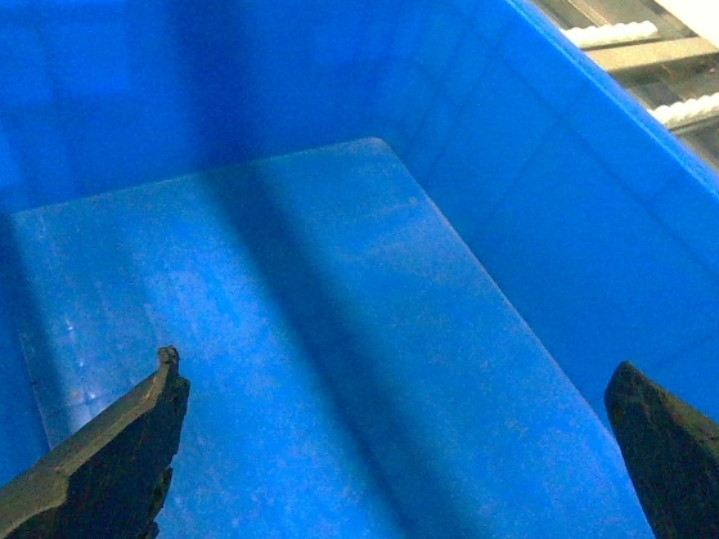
### Point (x=201, y=467) is how far from the camera in m?
0.263 m.

### Which one is more in the foreground, point (x=376, y=272) or point (x=36, y=520)?
Point (x=36, y=520).

### i need the depth for point (x=476, y=43)
(Unit: m)
0.329 m.

### How far does point (x=713, y=263) lie from the point of view of this shot in m?
0.250 m.

### Is point (x=627, y=411) or is point (x=246, y=516) the farther one from the camera?
Point (x=246, y=516).

### Between point (x=627, y=411) and point (x=376, y=272), how far is it in m?
0.273 m.

